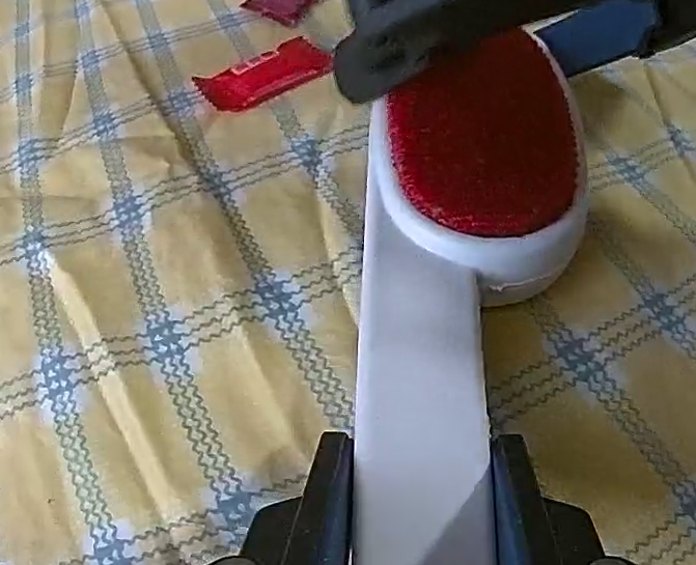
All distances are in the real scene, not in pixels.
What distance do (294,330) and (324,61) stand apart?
108mm

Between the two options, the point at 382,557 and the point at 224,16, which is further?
the point at 224,16

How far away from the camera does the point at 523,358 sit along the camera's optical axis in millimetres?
146

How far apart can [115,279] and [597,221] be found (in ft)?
0.439

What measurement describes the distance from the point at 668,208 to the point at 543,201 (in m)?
0.072

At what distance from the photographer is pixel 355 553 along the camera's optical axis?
9.7 cm

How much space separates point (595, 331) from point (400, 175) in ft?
0.207

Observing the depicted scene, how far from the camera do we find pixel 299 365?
14.7 cm

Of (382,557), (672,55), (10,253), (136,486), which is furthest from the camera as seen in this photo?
(672,55)

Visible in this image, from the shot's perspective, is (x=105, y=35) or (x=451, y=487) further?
(x=105, y=35)

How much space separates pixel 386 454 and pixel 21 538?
3.41 inches

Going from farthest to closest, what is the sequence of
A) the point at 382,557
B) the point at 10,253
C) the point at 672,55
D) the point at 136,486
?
1. the point at 672,55
2. the point at 10,253
3. the point at 136,486
4. the point at 382,557

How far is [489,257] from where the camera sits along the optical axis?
0.128 metres

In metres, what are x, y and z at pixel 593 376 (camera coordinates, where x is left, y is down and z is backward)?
(-0.058, 0.022, -0.142)

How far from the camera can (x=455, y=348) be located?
0.390 ft

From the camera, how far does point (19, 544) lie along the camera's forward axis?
0.398ft

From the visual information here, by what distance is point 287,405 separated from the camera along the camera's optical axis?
0.463ft

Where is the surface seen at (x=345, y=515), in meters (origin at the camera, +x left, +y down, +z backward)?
(0.001, 0.038, -0.100)

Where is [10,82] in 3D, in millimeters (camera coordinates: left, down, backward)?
(138, -80, -226)

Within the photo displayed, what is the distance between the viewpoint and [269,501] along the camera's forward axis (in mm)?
128

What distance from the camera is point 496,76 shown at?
14.8cm
